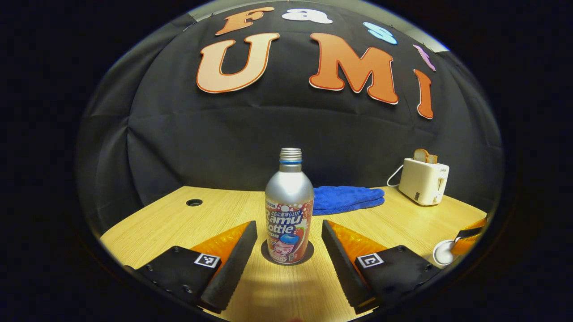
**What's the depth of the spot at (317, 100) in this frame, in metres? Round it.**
around 0.41 m

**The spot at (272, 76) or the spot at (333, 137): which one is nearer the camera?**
the spot at (272, 76)

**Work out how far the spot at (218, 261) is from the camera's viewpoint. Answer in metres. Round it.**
around 0.06 m

